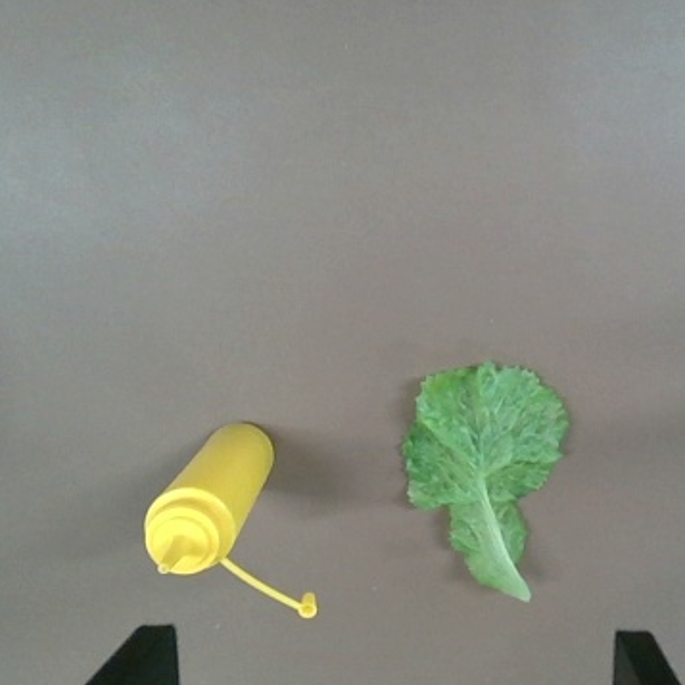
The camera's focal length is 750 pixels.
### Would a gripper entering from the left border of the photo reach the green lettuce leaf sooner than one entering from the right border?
no

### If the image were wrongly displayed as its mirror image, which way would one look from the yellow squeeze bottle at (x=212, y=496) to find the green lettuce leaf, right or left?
left

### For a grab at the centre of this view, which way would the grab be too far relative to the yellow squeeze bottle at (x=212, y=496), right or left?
right

